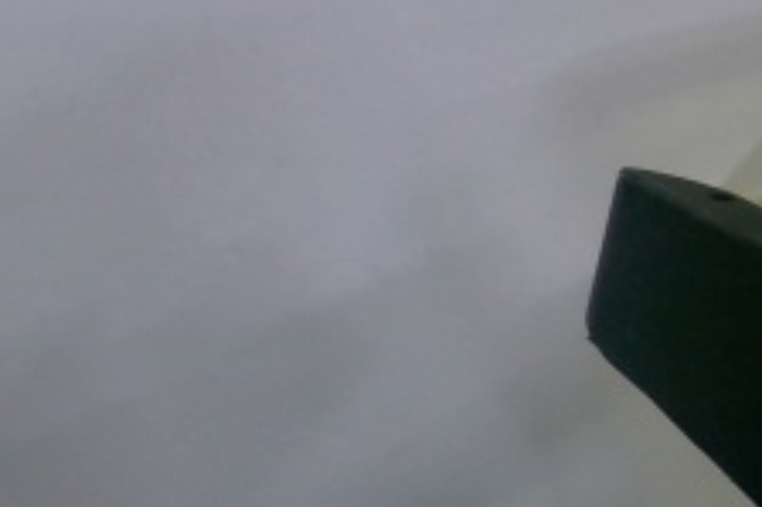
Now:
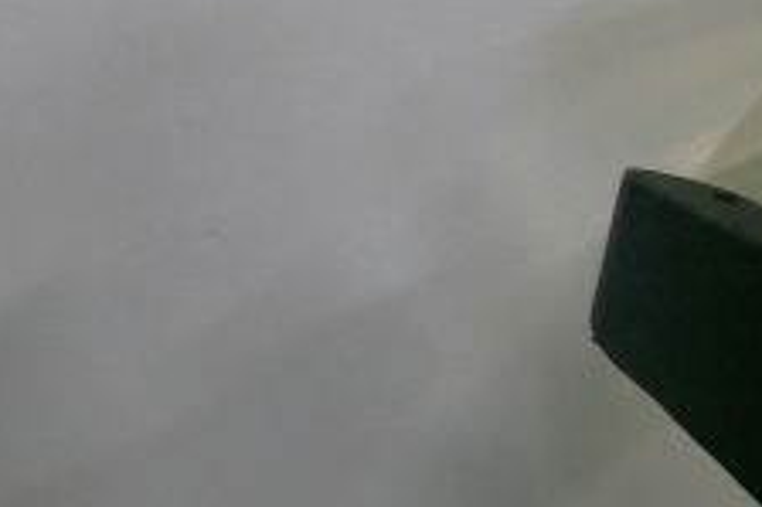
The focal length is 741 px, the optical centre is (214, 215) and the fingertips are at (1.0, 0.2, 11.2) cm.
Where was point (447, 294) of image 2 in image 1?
[448, 314]
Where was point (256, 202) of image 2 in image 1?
[268, 220]
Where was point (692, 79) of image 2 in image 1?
[687, 131]
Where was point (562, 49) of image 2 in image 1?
[568, 94]
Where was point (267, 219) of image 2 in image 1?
[277, 236]
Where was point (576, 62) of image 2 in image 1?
[580, 107]
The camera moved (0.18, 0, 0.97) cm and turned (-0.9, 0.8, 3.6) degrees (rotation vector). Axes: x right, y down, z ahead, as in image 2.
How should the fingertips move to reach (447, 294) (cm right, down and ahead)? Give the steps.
Match in image 1: (448, 314)
Lens distortion: small
Corrected for the turn = (448, 314) rotated by (0.9, -0.8, -3.6) degrees = (442, 287)
Disparity in y = 287 - 294 = -7 px, too small to triangulate
Depth by eye: about 12.4 cm
Right of the camera = (x - centre x) * depth / focal length = (447 - 214) * 12.4 / 741 = 3.9 cm
Down from the camera = (y - centre y) * depth / focal length = (294 - 215) * 12.4 / 741 = 1.3 cm
Offset = (right, down, depth) - fingertips = (3.9, 1.3, 12.4) - (1.0, 0.2, 11.2) = (2.9, 1.1, 1.2) cm
Would the fingertips close on that exact spot? maybe
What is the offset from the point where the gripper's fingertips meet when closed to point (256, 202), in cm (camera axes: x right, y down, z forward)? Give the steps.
Match in image 1: (268, 220)
Lens distortion: small
Corrected for the turn = (268, 220) rotated by (0.9, -0.8, -3.6) degrees = (257, 205)
Disparity in y = 205 - 202 = 3 px, too small to triangulate
Depth by eye: about 12.8 cm
Right of the camera = (x - centre x) * depth / focal length = (256 - 214) * 12.8 / 741 = 0.7 cm
Down from the camera = (y - centre y) * depth / focal length = (202 - 215) * 12.8 / 741 = -0.2 cm
Offset = (right, down, depth) - fingertips = (0.7, -0.2, 12.8) - (1.0, 0.2, 11.2) = (-0.3, -0.4, 1.6) cm
Would the fingertips close on that exact spot? no
